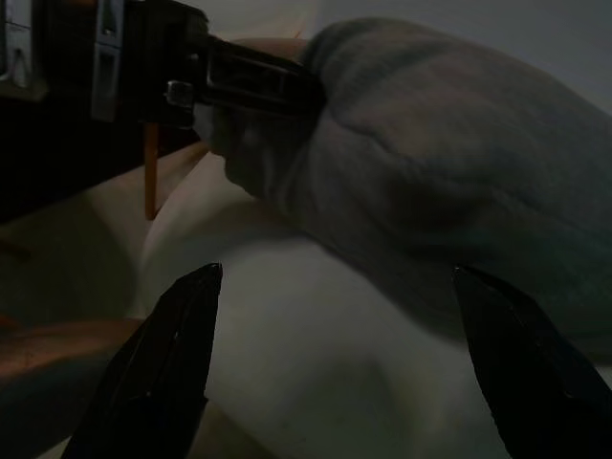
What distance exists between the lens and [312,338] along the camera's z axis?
286 millimetres

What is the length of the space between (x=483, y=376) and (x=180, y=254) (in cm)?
30.8

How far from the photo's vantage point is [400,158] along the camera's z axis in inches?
5.02

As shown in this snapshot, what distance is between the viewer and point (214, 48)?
0.182m

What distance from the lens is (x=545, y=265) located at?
0.128 metres

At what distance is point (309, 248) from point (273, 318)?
68mm

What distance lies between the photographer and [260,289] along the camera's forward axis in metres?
0.320

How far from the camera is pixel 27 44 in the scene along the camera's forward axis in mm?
164

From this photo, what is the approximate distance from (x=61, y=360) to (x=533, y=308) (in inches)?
12.56

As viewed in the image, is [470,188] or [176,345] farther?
[470,188]

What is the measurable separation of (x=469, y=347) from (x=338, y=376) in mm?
178

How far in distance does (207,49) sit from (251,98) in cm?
3.0

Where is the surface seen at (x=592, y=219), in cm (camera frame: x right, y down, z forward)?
(9.0, -0.2, 12.2)

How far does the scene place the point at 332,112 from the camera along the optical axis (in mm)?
190

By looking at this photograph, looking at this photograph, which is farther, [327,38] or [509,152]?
[327,38]

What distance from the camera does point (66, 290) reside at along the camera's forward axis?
0.879 metres

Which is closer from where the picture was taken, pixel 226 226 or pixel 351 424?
pixel 351 424

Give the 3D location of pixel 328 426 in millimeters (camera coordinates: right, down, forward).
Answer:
(13, 130, 248)

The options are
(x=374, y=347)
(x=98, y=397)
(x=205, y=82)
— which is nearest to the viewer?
(x=98, y=397)

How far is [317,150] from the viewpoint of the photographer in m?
0.199

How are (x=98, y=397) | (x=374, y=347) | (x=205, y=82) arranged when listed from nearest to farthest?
(x=98, y=397) → (x=205, y=82) → (x=374, y=347)

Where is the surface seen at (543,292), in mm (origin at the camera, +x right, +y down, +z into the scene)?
(81, 23, 133)
